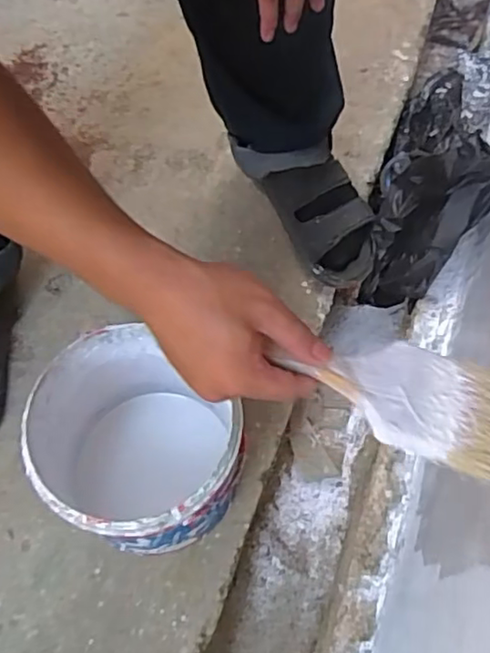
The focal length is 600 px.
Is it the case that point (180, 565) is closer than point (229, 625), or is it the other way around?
point (180, 565)

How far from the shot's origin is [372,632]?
1.982 feet

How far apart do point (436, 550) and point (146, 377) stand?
0.342 meters

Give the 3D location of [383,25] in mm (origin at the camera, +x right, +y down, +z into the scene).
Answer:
(246, -535, 1065)

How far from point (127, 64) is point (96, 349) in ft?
2.151

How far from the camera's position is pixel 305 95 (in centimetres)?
71.1

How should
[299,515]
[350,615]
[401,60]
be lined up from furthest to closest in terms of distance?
[401,60] → [299,515] → [350,615]

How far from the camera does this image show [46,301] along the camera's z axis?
79.0 cm

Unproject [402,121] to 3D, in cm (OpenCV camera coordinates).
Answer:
(26.3, -34.3, 100.6)

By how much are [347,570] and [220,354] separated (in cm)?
42.1

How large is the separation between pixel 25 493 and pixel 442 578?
44.9 centimetres

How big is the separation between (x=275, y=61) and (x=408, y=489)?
0.494 metres

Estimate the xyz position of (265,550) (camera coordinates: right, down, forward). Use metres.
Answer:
(0.026, 0.281, 0.763)

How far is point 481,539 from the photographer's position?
0.412 metres

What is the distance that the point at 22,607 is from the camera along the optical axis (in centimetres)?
62.6

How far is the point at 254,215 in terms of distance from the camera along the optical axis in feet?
2.777

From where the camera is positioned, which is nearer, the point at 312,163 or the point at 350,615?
the point at 350,615

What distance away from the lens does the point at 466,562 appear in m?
0.432

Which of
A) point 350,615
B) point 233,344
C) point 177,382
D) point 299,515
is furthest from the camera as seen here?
point 299,515

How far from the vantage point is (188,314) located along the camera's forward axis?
323 mm

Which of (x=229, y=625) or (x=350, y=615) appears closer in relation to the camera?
(x=350, y=615)

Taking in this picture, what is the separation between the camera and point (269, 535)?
77.2 cm

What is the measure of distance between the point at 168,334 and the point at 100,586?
1.374ft
